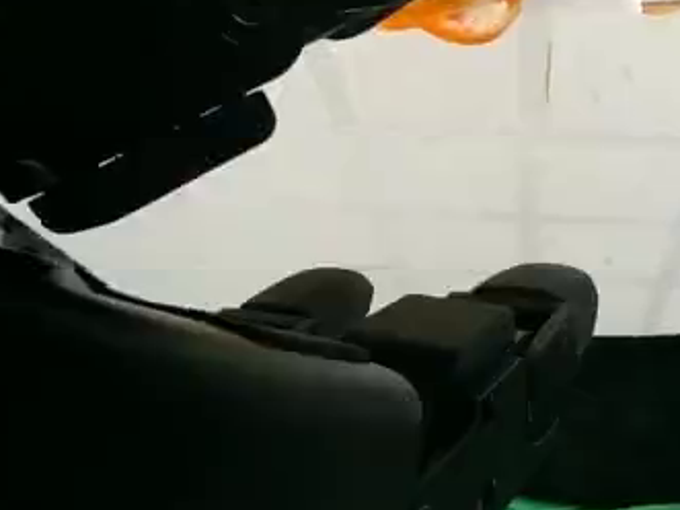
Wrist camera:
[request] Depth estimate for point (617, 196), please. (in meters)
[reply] 0.41 m
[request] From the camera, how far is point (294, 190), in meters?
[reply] 0.46 m
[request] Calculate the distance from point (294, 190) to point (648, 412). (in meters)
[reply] 0.57 m
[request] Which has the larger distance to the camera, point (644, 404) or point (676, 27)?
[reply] point (644, 404)
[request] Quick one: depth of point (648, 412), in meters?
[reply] 0.84 m
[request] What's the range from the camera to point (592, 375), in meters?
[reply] 0.89 m
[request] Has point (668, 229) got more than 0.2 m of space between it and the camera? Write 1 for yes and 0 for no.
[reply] 1
